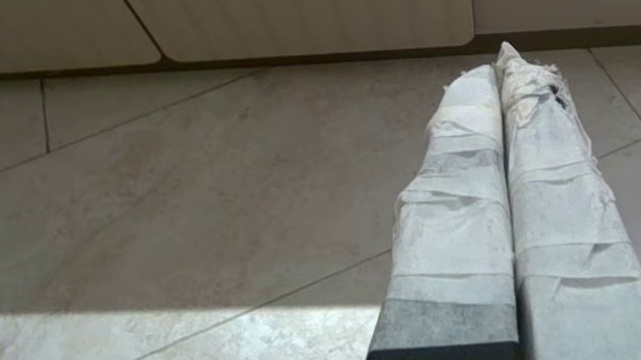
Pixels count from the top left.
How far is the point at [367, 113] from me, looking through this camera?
approx. 900mm
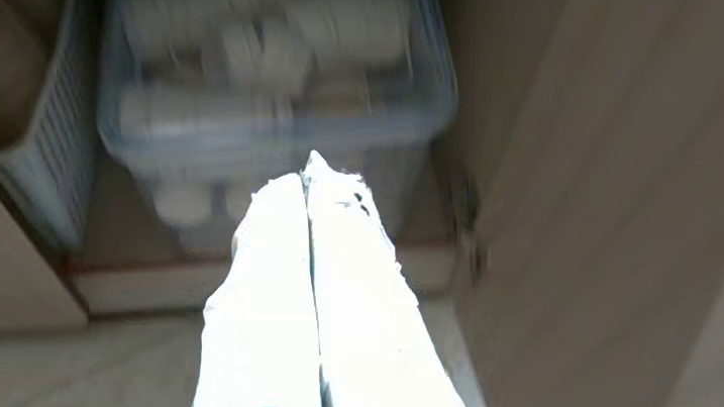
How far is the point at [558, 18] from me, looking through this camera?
approx. 425mm
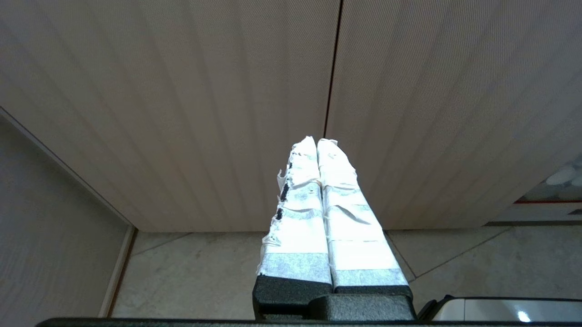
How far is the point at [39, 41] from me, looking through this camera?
approx. 303mm
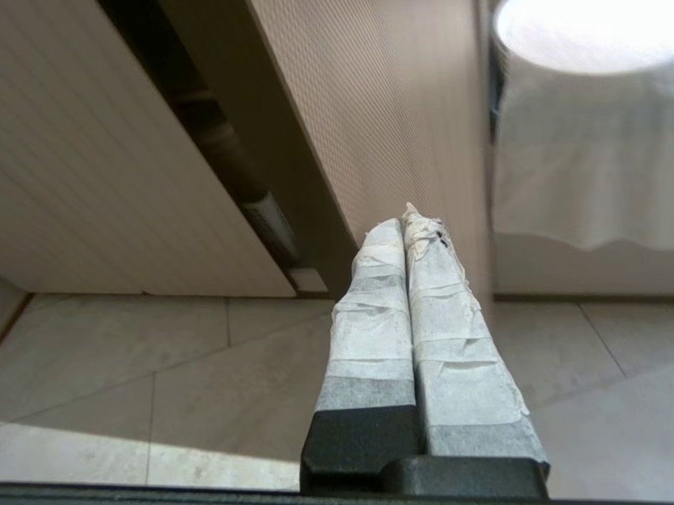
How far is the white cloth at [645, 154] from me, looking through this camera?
approx. 541mm
